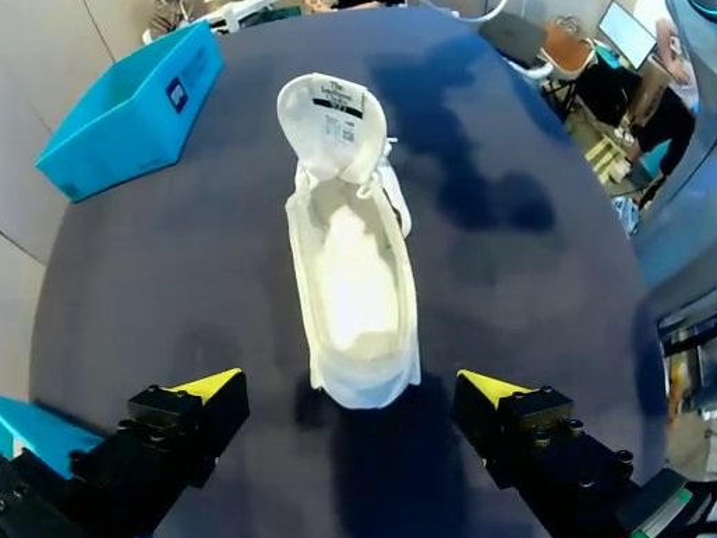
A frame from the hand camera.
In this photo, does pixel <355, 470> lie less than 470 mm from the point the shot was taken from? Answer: Yes.
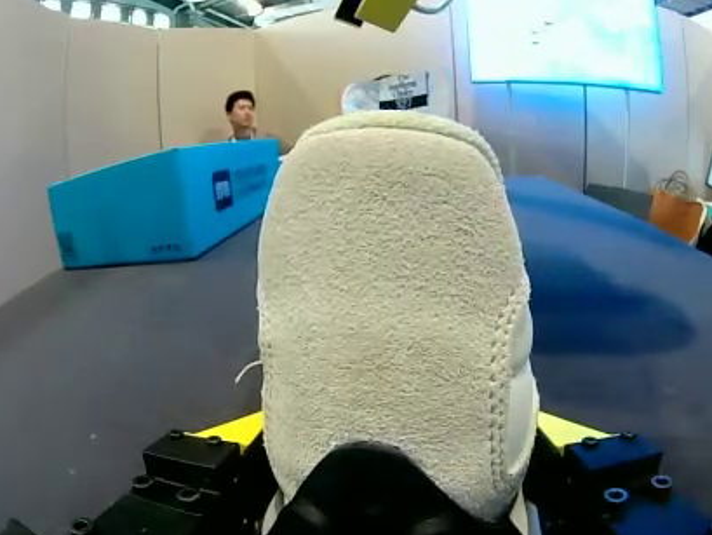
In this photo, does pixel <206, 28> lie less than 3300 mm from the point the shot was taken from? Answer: Yes.
